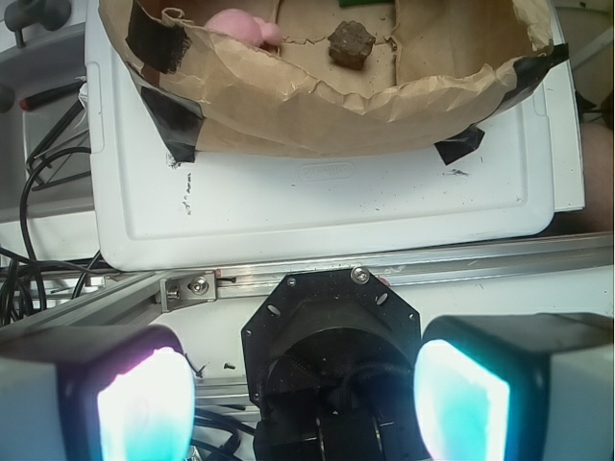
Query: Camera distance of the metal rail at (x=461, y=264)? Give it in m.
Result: 0.281 m
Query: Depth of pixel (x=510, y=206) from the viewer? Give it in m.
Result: 0.282 m
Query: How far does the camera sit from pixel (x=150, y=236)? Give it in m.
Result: 0.290 m
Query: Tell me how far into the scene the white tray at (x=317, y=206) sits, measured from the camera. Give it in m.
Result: 0.287 m
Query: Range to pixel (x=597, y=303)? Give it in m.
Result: 0.276 m
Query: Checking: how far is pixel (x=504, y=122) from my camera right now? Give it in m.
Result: 0.286 m
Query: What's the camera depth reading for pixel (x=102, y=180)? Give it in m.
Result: 0.291 m
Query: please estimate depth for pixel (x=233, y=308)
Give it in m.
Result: 0.291 m
